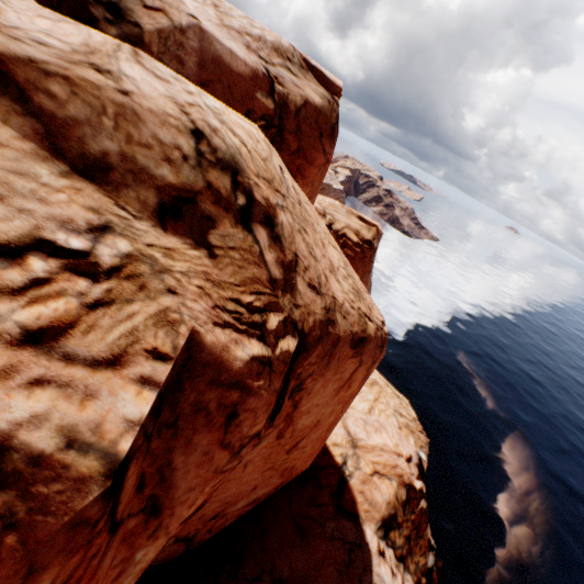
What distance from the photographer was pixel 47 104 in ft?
14.3

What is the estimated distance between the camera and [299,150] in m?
13.4

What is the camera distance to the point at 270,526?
44.3 feet

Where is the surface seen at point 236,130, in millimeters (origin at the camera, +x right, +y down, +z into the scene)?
(-1185, -3469, 7427)

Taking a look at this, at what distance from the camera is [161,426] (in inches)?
178

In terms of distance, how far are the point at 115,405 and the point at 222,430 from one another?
204 centimetres

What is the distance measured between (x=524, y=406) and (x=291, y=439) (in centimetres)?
6618

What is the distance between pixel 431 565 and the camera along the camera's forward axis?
16119 millimetres

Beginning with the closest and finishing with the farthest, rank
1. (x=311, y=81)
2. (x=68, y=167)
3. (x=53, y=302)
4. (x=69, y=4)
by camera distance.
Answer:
1. (x=53, y=302)
2. (x=68, y=167)
3. (x=69, y=4)
4. (x=311, y=81)

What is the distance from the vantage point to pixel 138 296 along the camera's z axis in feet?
13.9

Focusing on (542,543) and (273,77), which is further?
(542,543)

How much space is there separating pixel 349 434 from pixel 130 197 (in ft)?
50.3

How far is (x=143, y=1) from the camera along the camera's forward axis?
8.22m

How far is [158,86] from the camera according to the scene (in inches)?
228

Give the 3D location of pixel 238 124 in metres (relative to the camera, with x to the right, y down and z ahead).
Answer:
(-1.19, -3.76, 7.79)

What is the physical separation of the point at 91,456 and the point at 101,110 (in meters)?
4.40

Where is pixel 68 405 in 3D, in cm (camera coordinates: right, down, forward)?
(-207, 105, 324)

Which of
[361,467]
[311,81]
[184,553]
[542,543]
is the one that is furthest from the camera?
[542,543]

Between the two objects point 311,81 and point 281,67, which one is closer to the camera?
point 281,67

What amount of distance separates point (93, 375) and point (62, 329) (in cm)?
55

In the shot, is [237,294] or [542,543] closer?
[237,294]

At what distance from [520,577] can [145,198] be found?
152 ft

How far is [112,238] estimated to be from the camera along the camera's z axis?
4437 mm
